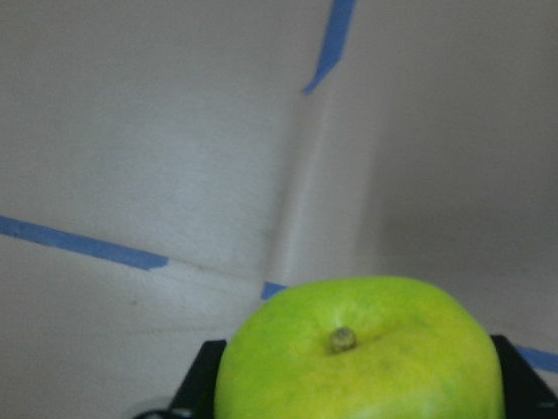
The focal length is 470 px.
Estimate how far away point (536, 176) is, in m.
0.21
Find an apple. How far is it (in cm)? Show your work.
Pixel: (356, 351)
Edges: (225, 351), (495, 351)
Size in the image = 495 - 225 = 270 px
Real size ≈ 7.8 cm
Distance from the camera = focal length * real size / size in the image = 470 * 7.8 / 270 = 13.6 cm
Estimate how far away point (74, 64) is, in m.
0.22
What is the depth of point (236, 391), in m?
0.12
